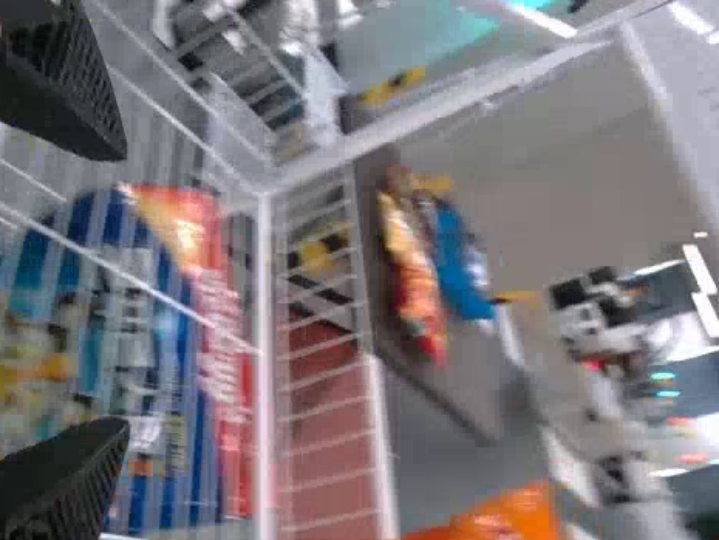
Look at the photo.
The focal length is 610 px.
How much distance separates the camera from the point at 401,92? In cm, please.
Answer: About 237.0 cm from the camera.
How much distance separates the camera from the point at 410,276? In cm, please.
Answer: About 132.8 cm from the camera.
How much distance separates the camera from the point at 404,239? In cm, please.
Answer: About 138.1 cm from the camera.
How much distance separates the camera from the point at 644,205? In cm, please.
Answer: About 211.1 cm from the camera.
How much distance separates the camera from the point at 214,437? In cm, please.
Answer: About 44.1 cm from the camera.
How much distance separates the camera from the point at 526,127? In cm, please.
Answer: About 196.1 cm from the camera.
